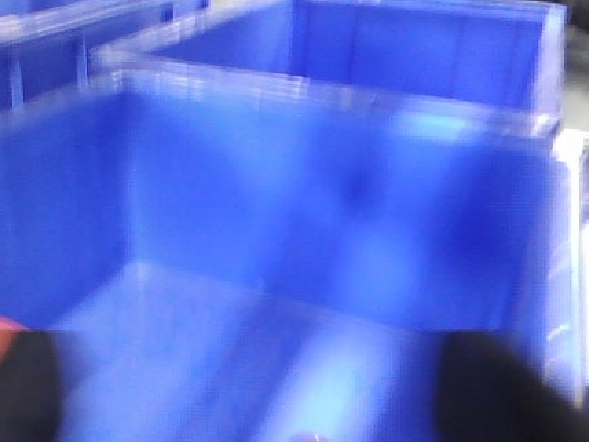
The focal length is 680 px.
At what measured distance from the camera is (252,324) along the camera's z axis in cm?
50.7

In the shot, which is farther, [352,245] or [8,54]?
[8,54]

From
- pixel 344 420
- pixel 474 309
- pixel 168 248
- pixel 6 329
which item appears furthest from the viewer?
pixel 168 248

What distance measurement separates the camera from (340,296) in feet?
1.701

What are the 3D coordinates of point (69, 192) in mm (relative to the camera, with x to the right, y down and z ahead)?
(-157, -20, 465)

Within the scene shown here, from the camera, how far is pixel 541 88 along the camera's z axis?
21.24 inches

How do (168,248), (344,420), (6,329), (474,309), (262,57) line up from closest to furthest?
(6,329), (344,420), (474,309), (168,248), (262,57)

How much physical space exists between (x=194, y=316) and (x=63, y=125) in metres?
0.172

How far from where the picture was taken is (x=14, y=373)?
100 mm

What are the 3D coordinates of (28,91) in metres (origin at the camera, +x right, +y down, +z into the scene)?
(-0.253, -0.123, 0.626)

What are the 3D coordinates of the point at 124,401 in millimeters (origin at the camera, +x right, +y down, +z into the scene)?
(-109, 116, 434)

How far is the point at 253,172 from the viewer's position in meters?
0.498

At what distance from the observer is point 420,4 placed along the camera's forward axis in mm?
848

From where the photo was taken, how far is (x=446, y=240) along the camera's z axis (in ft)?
1.545

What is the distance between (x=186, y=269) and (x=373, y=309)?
0.513ft

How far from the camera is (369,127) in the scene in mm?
456

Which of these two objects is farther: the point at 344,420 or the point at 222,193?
the point at 222,193

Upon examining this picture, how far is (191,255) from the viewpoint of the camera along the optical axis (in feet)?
1.803

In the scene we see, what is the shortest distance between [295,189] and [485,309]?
155 millimetres

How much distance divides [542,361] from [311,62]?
28.33 inches

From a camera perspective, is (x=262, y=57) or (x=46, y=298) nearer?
(x=46, y=298)

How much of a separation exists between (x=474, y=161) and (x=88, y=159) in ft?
0.866

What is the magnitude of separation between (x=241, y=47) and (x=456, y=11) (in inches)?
10.70
